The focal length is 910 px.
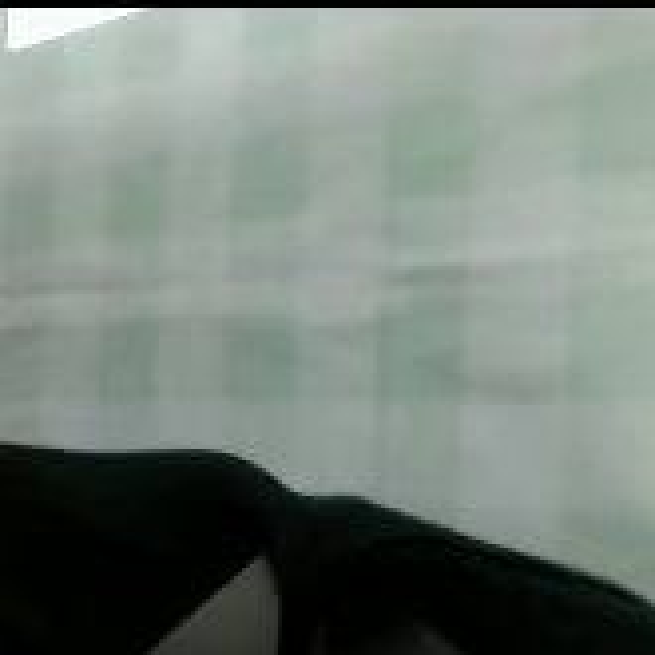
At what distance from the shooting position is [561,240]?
1.118 feet

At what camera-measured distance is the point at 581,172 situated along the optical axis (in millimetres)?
340

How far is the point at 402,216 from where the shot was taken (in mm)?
376

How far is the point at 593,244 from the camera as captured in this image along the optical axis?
33.4 cm

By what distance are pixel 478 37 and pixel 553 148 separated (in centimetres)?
5.8

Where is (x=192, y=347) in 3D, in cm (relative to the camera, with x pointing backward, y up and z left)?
(-42.9, -0.9, 6.4)

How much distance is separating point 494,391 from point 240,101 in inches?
7.21

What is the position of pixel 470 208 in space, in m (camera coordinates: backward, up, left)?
(-0.361, 0.046, -0.055)

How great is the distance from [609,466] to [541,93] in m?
0.141

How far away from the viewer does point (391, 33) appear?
38.9cm

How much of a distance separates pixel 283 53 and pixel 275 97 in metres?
0.019

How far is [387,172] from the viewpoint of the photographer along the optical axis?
1.254 feet

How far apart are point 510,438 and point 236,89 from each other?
207mm

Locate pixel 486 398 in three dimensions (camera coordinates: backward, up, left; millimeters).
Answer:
(-348, -27, -60)

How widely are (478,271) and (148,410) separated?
0.180 meters

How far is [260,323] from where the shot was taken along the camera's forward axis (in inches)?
16.09

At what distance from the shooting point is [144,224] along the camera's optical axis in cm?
44.9

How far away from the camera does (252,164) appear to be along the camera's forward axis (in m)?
0.418
